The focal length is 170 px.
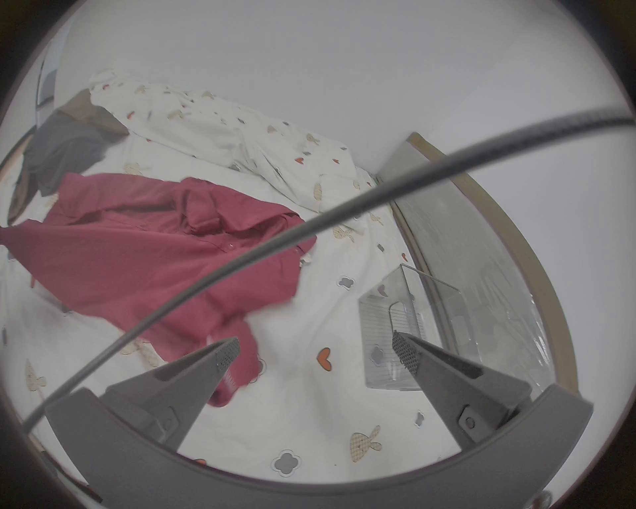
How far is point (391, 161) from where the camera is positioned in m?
0.999

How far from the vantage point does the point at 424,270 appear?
649 millimetres

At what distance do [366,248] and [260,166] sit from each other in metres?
0.413

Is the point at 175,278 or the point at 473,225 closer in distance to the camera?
the point at 175,278

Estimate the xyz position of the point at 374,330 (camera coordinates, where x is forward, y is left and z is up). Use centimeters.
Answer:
(34.6, -12.5, -16.3)

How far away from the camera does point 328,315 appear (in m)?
0.343

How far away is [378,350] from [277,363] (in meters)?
0.209

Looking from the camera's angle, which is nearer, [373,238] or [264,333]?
[264,333]

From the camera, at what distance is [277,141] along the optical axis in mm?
580

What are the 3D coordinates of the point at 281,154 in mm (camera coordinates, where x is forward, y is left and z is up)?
(518, 121, 336)

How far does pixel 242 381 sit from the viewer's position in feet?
0.627

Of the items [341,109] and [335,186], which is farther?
[341,109]

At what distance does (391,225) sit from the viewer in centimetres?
77.2

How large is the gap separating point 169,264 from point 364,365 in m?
0.414

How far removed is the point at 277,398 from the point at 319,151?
0.902m

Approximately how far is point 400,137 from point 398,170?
251 millimetres

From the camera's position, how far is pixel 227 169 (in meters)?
0.445

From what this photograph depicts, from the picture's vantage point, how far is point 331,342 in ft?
1.024

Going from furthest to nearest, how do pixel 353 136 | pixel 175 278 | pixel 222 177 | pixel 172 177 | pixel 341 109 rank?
1. pixel 353 136
2. pixel 341 109
3. pixel 222 177
4. pixel 172 177
5. pixel 175 278

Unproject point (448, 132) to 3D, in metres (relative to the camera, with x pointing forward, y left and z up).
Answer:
(0.767, -0.819, 0.769)

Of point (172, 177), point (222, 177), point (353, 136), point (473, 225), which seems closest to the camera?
point (172, 177)

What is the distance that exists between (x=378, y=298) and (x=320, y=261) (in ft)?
0.527

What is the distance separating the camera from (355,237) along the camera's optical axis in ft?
1.817
